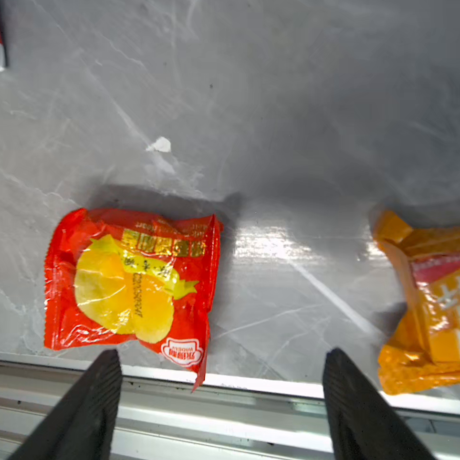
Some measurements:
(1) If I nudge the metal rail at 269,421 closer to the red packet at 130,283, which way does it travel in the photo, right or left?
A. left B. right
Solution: A.
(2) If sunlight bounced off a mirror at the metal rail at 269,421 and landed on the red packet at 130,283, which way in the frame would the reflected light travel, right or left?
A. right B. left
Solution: B.
